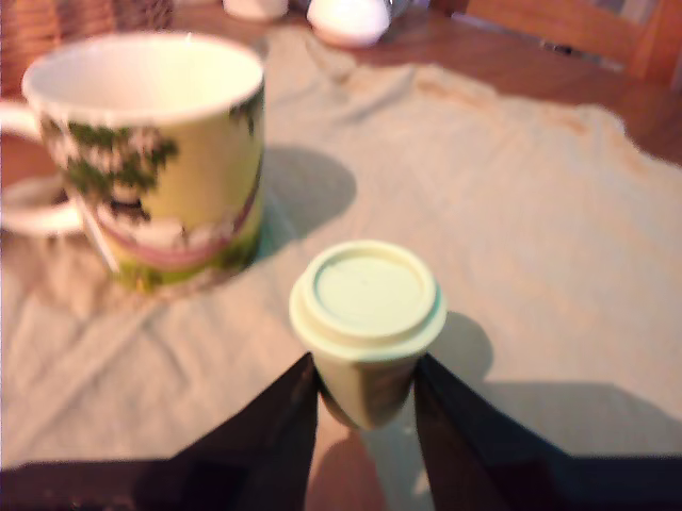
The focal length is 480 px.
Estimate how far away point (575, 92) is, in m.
0.432
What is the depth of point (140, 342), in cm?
17.7
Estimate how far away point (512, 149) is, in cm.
31.6
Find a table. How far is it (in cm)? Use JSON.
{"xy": [532, 213], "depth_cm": 26.5}
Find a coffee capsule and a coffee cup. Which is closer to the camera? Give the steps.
Coffee capsule: at (368, 320), depth ≈ 9.8 cm
Coffee cup: at (153, 161), depth ≈ 15.4 cm
Depths: 9.8 < 15.4
Closer: coffee capsule
